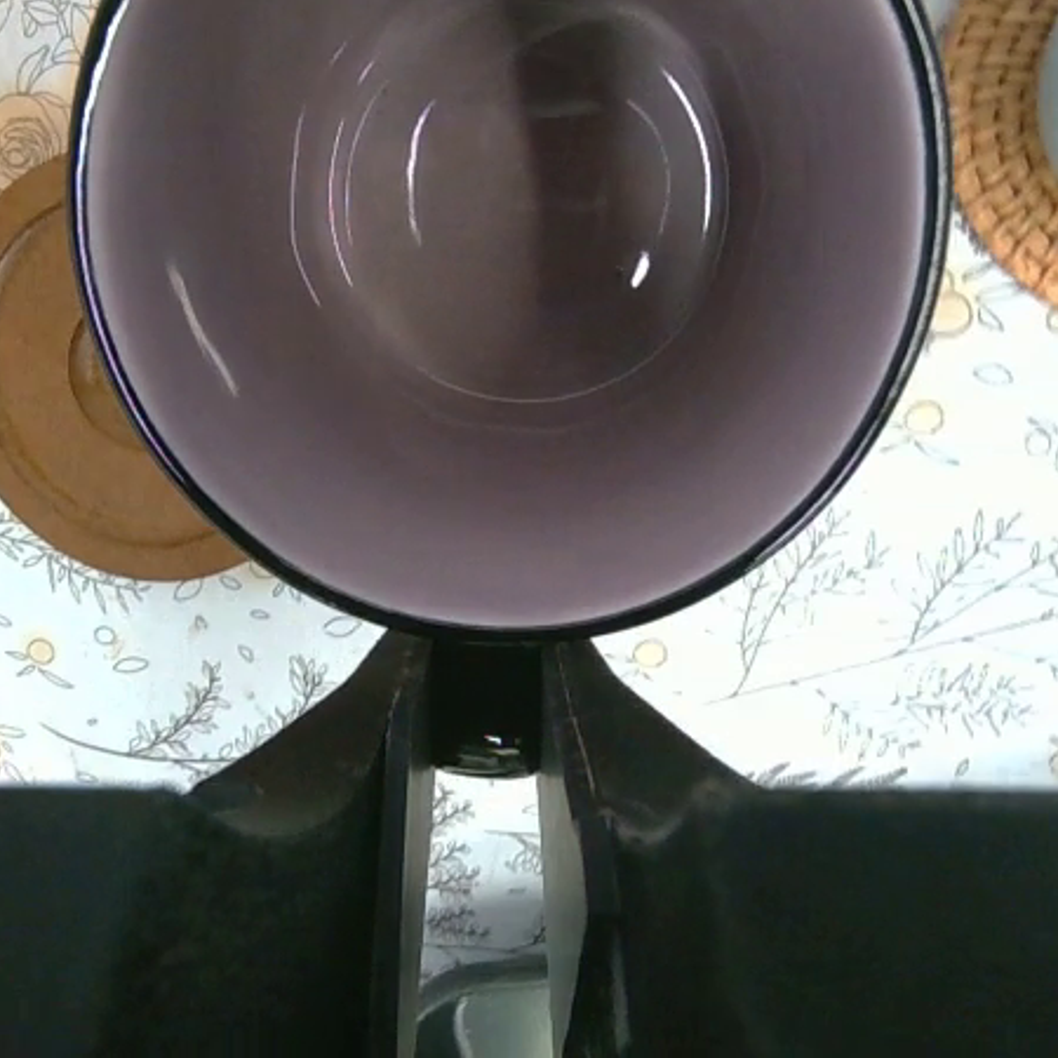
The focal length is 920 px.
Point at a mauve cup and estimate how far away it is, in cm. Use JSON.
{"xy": [511, 257], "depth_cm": 13.8}
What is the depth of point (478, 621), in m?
0.10
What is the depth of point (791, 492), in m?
0.10
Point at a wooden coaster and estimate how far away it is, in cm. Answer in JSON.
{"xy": [45, 429], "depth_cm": 23.8}
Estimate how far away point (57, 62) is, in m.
0.22
